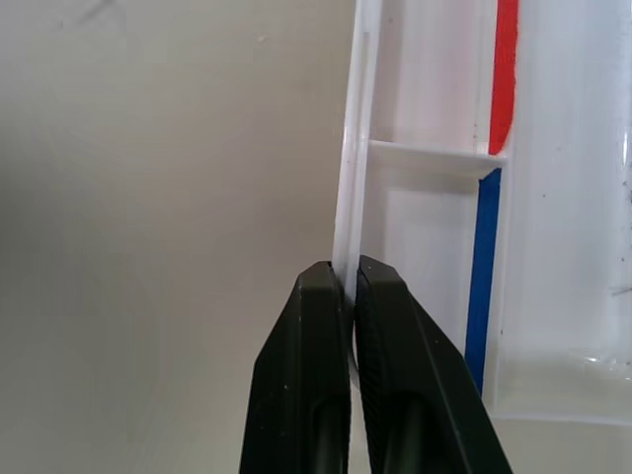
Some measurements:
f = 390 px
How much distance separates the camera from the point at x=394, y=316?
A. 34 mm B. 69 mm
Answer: B
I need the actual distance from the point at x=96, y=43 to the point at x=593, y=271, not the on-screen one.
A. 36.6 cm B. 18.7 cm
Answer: B
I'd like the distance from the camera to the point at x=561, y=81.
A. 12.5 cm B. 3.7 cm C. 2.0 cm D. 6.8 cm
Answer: A
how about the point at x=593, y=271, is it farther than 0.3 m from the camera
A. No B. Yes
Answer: A
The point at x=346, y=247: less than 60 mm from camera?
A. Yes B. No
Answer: B
